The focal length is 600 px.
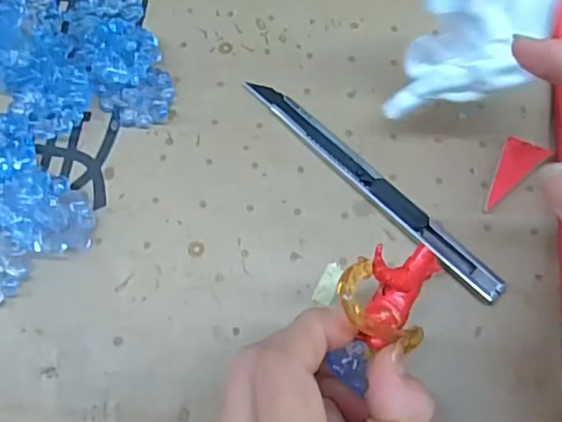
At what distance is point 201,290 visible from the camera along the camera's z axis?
23.8 centimetres

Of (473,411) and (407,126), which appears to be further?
(407,126)

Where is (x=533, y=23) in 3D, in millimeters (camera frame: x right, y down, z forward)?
(90, -67, 207)

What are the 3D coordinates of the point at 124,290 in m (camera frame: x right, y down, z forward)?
(-0.061, 0.031, 0.236)

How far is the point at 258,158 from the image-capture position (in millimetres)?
259

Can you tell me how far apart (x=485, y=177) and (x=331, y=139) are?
2.72 inches

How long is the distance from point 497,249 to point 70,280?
0.173 meters

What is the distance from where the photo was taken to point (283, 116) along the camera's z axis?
264 millimetres

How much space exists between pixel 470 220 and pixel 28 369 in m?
0.183

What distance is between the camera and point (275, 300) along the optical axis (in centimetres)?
23.8

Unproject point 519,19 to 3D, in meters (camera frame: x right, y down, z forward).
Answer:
(0.086, -0.069, 0.209)

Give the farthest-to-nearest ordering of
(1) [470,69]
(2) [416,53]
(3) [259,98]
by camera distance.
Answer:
(3) [259,98] > (2) [416,53] > (1) [470,69]

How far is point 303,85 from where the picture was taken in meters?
0.273

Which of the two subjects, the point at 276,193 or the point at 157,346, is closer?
the point at 157,346

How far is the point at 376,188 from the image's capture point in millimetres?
249

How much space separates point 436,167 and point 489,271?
5.1cm

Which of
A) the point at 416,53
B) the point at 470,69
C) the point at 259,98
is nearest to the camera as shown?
the point at 470,69

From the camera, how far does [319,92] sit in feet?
0.892

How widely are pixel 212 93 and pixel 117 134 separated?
4.6 centimetres

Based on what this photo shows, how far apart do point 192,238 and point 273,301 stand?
0.139 ft

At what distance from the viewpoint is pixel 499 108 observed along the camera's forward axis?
0.270m

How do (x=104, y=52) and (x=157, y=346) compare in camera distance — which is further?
(x=104, y=52)

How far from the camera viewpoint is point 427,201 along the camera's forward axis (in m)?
0.253
